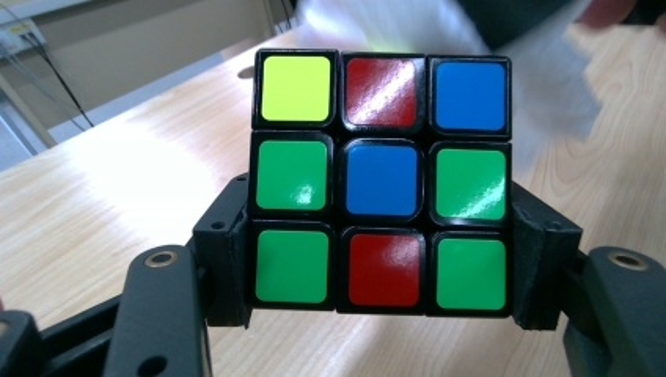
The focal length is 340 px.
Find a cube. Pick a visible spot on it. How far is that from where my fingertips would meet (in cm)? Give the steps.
Where the fingertips would meet: at (363, 194), depth ~ 11.2 cm
Cube: at (380, 179), depth ~ 8.1 cm
Ahead = object depth - fingertip depth = 8.1 - 11.2 = -3.1 cm
Right of the fingertips ~ 0.2 cm
Down from the fingertips ~ -0.4 cm
Distance = sqrt(ahead**2 + right**2 + down**2) = sqrt((-3.1)**2 + 0.2**2 + (-0.4)**2) = 3.1 cm
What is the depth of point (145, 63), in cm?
144.7
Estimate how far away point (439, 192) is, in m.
0.080
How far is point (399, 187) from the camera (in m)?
0.081
